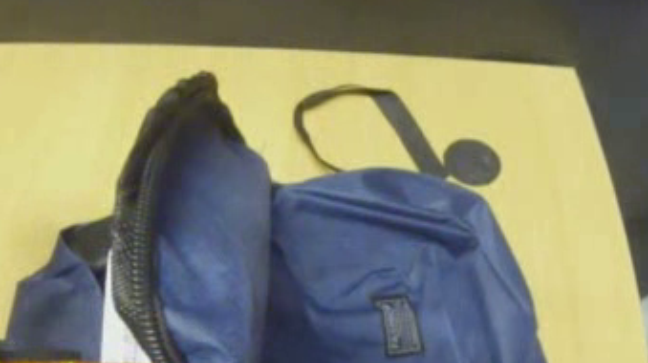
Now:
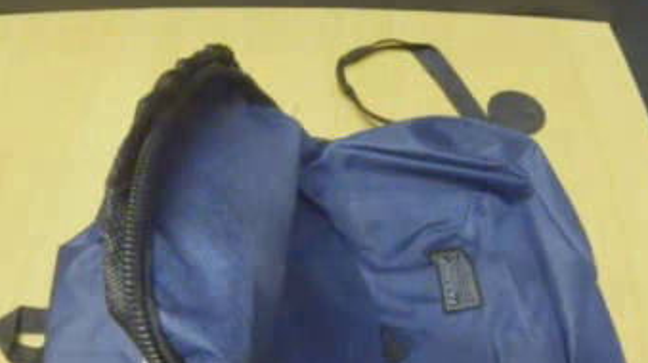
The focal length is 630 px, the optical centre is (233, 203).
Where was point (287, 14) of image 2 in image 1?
[251, 55]
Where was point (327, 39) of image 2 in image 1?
[289, 81]
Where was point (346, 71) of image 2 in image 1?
[305, 116]
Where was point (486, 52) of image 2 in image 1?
[446, 99]
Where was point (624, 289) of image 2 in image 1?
[563, 341]
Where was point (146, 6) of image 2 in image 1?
[113, 42]
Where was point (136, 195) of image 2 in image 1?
moved
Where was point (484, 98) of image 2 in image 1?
[441, 146]
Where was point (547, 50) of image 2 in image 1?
[508, 97]
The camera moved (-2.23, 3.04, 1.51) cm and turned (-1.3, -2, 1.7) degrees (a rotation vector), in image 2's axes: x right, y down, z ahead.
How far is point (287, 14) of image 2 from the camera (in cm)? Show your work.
Match in image 1: (251, 55)
Lens distortion: too large to triangulate
Depth: about 68.7 cm
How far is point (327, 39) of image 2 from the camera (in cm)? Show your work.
Match in image 1: (289, 81)
Lens distortion: too large to triangulate
Depth: about 65.6 cm
